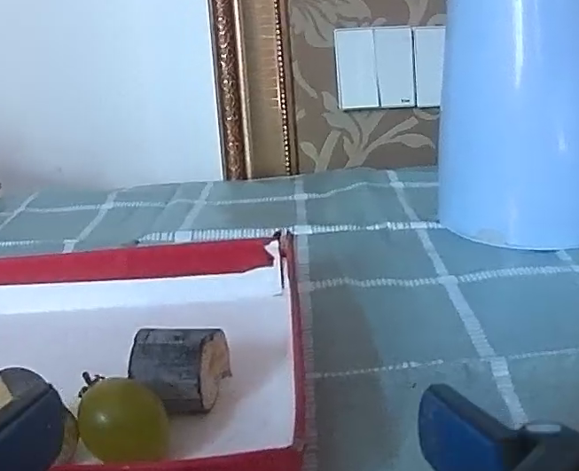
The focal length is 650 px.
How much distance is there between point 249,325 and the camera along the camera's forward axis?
34.5cm

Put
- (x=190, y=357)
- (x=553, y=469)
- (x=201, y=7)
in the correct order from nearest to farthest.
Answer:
(x=553, y=469) < (x=190, y=357) < (x=201, y=7)

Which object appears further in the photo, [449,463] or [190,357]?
[190,357]

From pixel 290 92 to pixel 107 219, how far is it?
0.874 ft

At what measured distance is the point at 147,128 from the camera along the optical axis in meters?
0.824

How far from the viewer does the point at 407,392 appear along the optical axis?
0.941ft

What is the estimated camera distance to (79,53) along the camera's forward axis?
0.794m

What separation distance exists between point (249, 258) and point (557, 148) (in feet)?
0.746

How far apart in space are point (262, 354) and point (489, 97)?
254 mm

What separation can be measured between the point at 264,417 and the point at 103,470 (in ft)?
0.294

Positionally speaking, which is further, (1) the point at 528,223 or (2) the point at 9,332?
(1) the point at 528,223

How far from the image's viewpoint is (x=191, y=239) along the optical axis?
50.7 cm

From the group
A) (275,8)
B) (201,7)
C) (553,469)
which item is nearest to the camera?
(553,469)

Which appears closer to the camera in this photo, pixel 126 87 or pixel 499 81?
pixel 499 81

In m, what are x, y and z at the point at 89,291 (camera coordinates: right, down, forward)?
(-0.116, 0.033, 0.373)

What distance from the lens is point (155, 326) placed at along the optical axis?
1.151 ft

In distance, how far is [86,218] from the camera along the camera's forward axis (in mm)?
576

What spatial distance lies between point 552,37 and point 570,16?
0.020 meters

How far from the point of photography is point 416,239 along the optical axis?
480 millimetres

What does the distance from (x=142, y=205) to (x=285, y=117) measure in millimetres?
206

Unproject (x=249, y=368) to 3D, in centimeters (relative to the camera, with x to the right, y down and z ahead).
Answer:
(-1.8, 6.2, 30.5)

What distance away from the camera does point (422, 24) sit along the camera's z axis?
0.711m

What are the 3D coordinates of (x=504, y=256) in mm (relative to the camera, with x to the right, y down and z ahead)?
(147, 14, 436)
